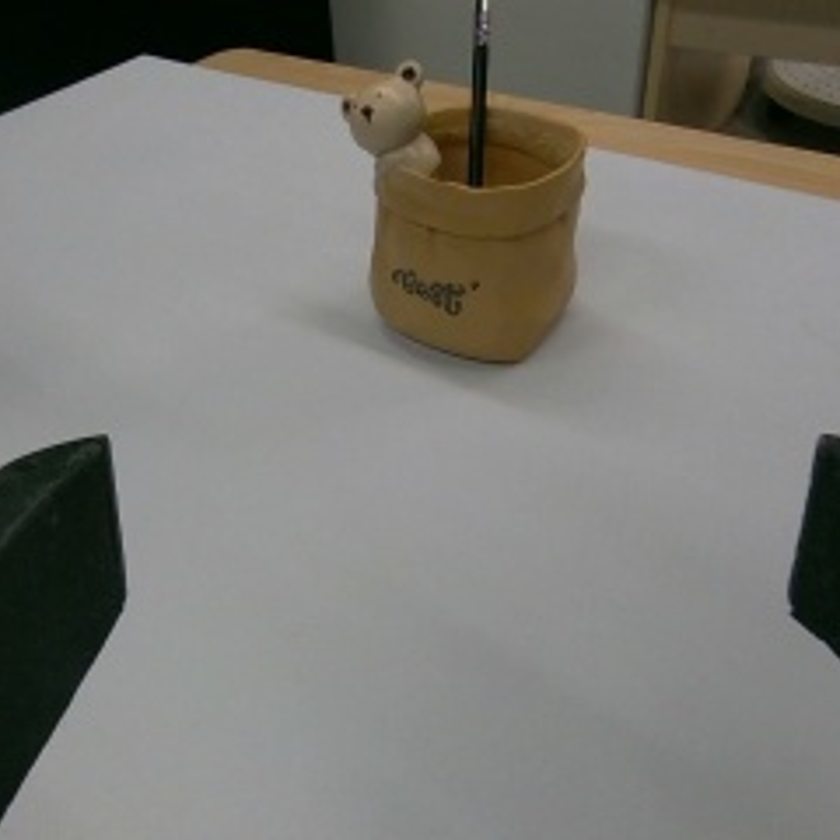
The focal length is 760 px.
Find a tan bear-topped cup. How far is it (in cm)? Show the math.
Location: (474, 246)
Edge pixels: (377, 228), (573, 238)
Size in pixels = sqrt((573 - 377)^2 + (238 - 228)^2) = 196 px
Actual size ≈ 7.3 cm
Depth = focal length * actual size / size in pixels = 760 * 7.3 / 196 = 28.3 cm
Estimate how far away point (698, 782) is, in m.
0.183
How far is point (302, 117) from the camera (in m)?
0.515
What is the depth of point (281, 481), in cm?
27.0
